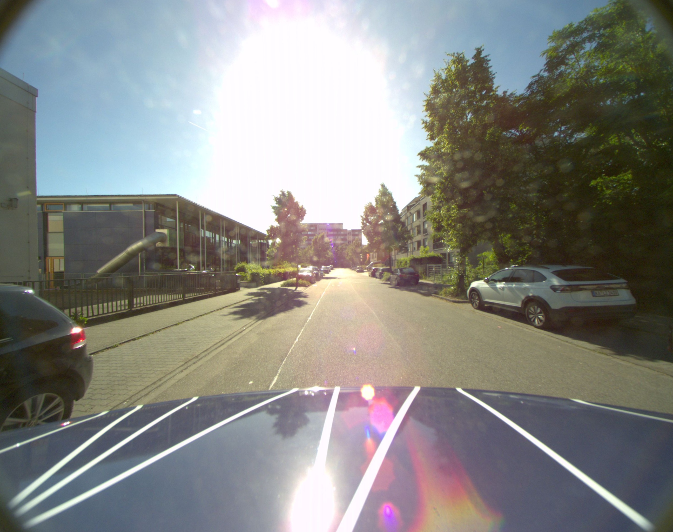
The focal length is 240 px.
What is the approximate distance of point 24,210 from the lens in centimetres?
857

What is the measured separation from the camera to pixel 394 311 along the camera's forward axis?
8841 mm

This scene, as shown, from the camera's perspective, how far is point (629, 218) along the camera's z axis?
23.6ft

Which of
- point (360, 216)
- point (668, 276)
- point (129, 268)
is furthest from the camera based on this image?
point (360, 216)

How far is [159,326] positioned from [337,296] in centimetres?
822

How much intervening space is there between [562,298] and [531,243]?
8.34 meters

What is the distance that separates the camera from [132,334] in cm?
585

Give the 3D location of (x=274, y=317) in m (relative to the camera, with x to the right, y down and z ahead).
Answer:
(-2.18, 1.66, 8.08)

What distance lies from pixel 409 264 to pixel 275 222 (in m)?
16.7

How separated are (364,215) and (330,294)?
45.6 ft

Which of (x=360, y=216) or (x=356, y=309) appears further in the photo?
(x=360, y=216)

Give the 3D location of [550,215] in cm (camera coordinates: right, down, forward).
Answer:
(913, -229, 1016)

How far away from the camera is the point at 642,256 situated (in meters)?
6.73

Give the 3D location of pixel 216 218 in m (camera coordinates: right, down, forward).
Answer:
(-12.87, -5.27, 25.07)

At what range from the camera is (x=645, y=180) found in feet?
22.5

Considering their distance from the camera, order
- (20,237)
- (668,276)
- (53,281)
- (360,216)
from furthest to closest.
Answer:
(360,216) → (53,281) → (20,237) → (668,276)

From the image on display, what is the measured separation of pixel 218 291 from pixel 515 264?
1556cm

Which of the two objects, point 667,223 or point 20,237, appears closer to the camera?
point 667,223

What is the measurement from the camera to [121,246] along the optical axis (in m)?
18.4

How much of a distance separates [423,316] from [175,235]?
20086 millimetres

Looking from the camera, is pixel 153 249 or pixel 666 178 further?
pixel 153 249

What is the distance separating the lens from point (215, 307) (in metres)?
9.65

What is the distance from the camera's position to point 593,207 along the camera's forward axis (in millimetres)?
9535
